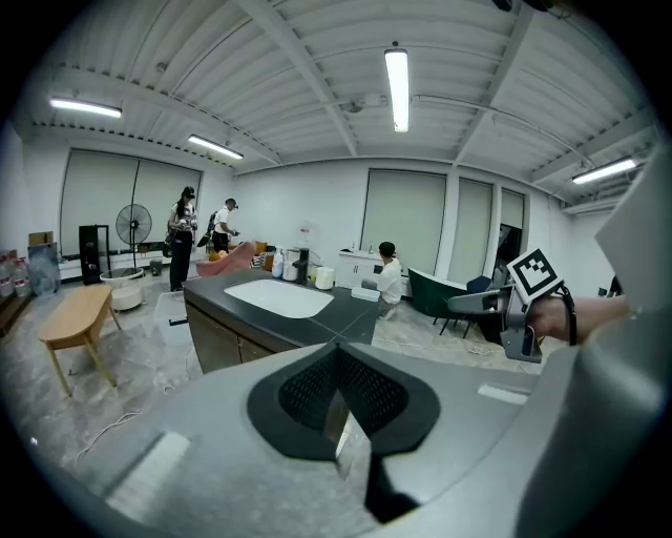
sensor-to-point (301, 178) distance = 3.38 metres
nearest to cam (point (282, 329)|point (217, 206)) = Point (282, 329)
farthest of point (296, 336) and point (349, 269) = Point (349, 269)
